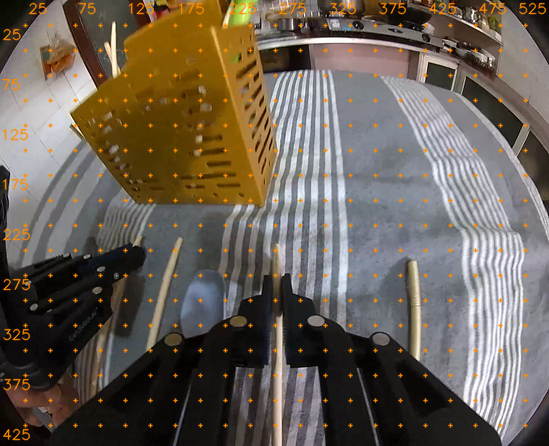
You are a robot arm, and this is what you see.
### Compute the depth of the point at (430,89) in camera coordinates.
roughly 9.6 inches

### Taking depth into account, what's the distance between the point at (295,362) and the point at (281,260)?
roughly 3.1 inches

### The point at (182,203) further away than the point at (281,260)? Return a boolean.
true

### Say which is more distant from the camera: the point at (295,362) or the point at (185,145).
the point at (185,145)

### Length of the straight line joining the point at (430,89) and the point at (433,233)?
roughly 13.1 inches

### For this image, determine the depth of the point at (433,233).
roughly 4.8 inches

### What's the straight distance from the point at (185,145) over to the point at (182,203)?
roughly 2.8 inches

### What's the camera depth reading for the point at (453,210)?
roughly 5.1 inches

